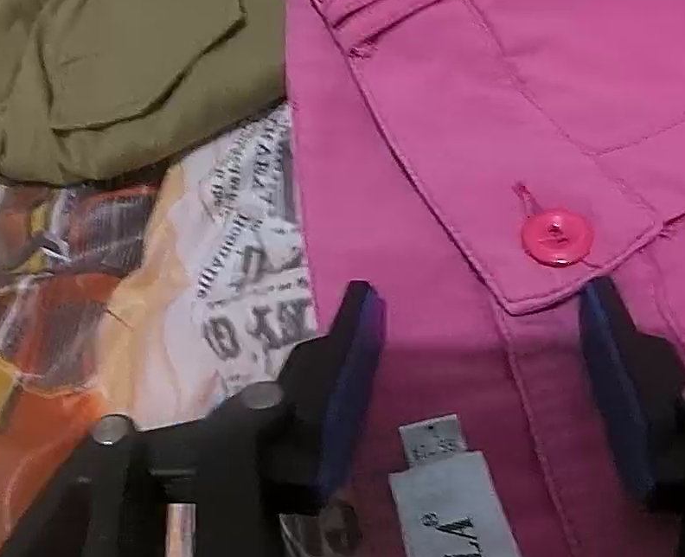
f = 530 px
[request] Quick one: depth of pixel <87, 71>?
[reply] Approx. 23.0 centimetres.
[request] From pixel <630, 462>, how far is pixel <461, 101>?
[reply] Approx. 9.9 centimetres.
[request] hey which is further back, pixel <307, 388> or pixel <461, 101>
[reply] Pixel <461, 101>.
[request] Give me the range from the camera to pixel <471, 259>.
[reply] Approx. 11.6 centimetres.
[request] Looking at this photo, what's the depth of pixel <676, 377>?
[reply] Approx. 7.7 centimetres.
